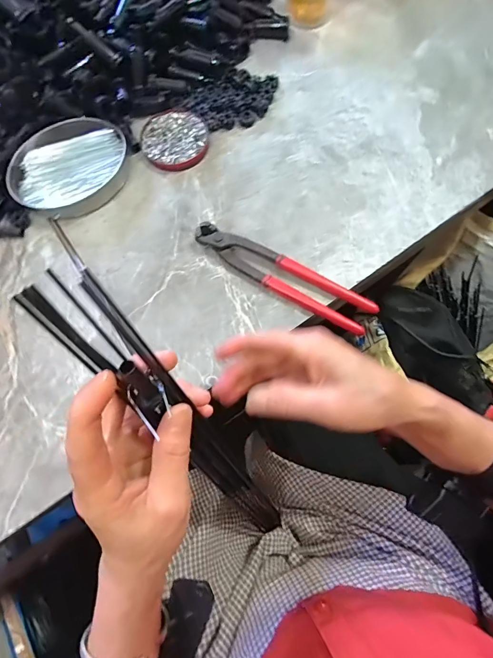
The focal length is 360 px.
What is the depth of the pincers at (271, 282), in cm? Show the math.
Endpoints: (200, 223), (371, 314)
True span ≈ 20.2 cm
Span in the image = √((371 − 200)² + (314 − 223)²) = 194 px
Distance from the camera = focal length × true span / span in the image = 360 × 20.2 / 194 = 37.5 cm
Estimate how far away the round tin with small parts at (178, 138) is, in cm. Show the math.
Endpoints: (139, 141), (209, 141)
True span ≈ 8.4 cm
Span in the image = 209 − 139 = 70 px
Distance from the camera = focal length × true span / span in the image = 360 × 8.4 / 70 = 43.2 cm
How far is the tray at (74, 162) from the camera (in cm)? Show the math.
Endpoints: (7, 167), (127, 168)
True span ≈ 14.0 cm
Span in the image = √((127 − 7)² + (168 − 167)²) = 120 px
Distance from the camera = focal length × true span / span in the image = 360 × 14.0 / 120 = 42.0 cm
